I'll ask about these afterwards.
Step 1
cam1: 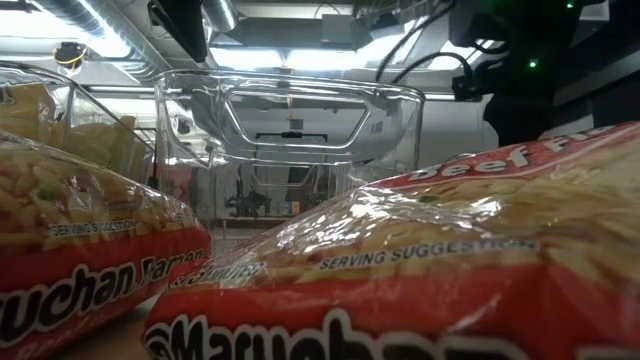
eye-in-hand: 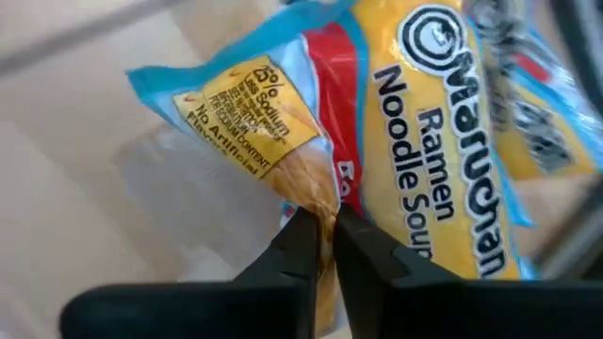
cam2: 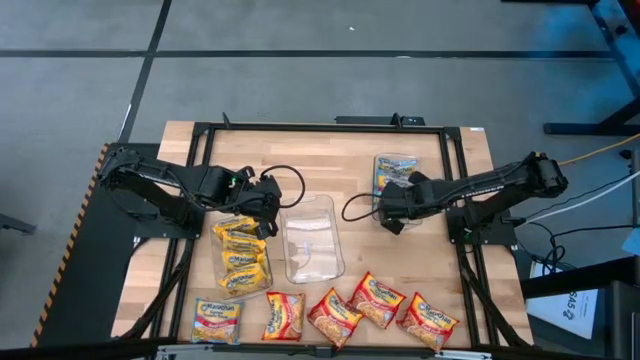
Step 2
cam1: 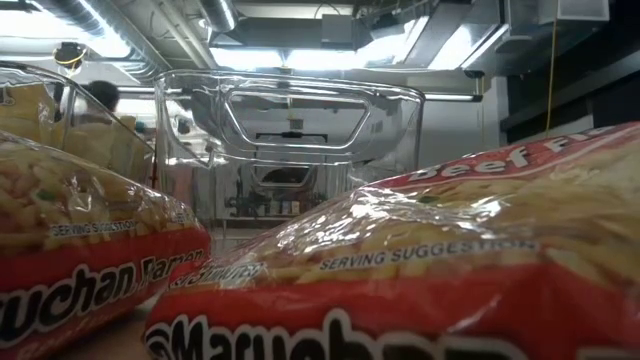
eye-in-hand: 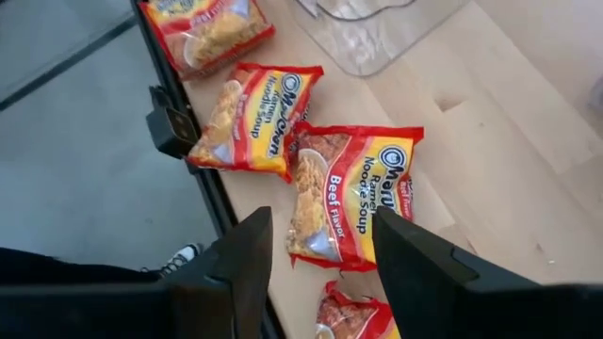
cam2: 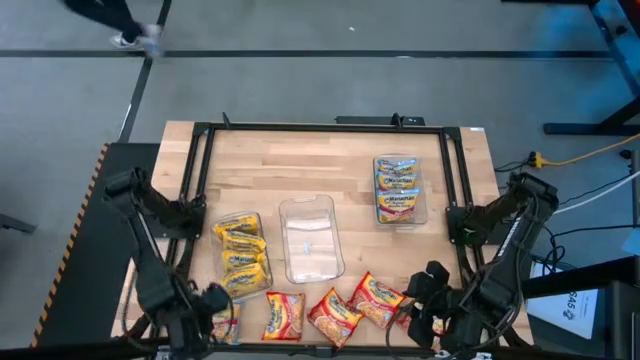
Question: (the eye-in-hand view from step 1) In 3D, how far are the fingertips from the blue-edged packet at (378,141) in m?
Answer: 0.033 m.

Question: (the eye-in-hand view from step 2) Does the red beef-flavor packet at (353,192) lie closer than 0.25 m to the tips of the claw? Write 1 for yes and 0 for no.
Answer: 1

